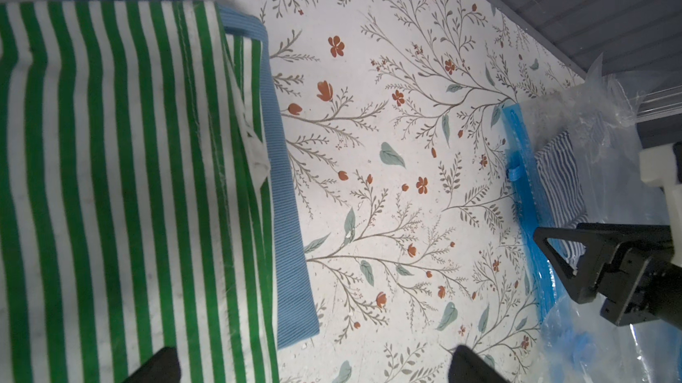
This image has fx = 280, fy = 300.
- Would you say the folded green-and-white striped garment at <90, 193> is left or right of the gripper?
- I'd say left.
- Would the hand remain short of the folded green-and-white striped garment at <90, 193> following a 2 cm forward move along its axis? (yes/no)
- yes
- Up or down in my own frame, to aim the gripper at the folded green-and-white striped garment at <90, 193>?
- You'd move up.
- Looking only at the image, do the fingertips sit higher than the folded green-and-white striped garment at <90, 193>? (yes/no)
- No.
